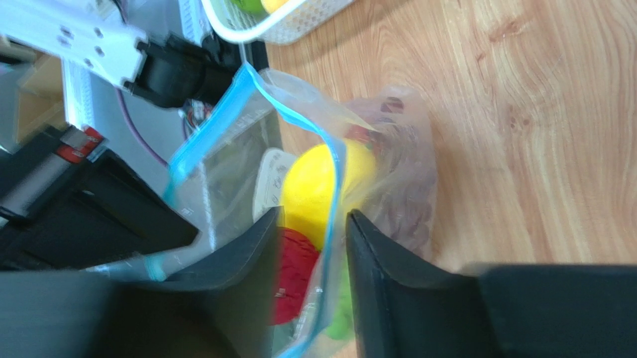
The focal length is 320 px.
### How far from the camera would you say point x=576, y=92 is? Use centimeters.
The depth is 28.0 cm.

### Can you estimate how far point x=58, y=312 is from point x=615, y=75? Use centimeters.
Around 37.8 cm.

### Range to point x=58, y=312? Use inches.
The camera is 1.4 in from point x=58, y=312.

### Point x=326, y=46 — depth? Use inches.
16.2 in from the camera.

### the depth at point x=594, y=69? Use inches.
Close to 10.8 in.

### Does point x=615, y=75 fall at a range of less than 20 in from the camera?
yes

